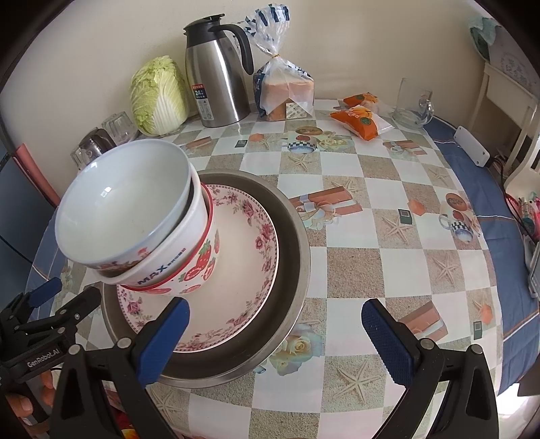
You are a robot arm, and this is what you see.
Depth order question: does the white bowl at (125, 203) come after the floral plate at (246, 270) going away from the camera? Answer: nope
What's the depth to the strawberry bowl at (196, 270)? Round it. Don't use digits. Answer: fifteen centimetres
Looking at this photo, what's the depth of the cabbage at (159, 95)? Round it. Don't use digits. Answer: thirty-three centimetres
